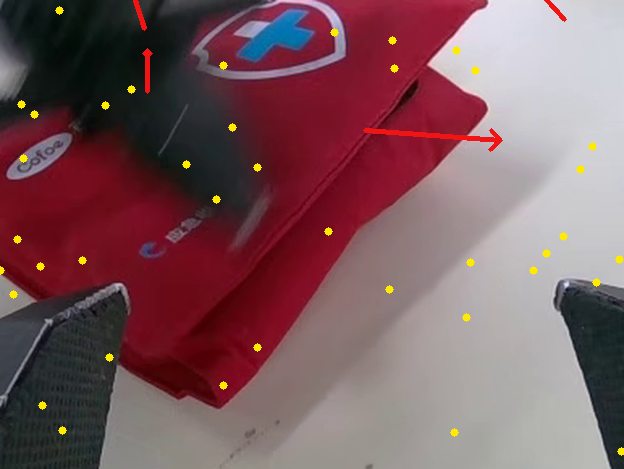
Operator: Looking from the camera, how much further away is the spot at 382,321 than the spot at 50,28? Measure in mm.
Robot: It's 44 mm deeper.
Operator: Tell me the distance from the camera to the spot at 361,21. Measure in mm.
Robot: The camera is 256 mm from the spot at 361,21.
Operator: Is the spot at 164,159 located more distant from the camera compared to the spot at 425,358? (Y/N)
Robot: N
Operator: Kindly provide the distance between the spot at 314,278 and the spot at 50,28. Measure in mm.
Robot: 112 mm or so.
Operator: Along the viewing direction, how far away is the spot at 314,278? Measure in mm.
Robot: Maybe 212 mm.
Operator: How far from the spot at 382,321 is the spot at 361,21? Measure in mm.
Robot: Around 119 mm, point to point.
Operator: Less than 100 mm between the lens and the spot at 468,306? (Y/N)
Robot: N
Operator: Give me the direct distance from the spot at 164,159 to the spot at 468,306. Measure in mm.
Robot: Approximately 125 mm.
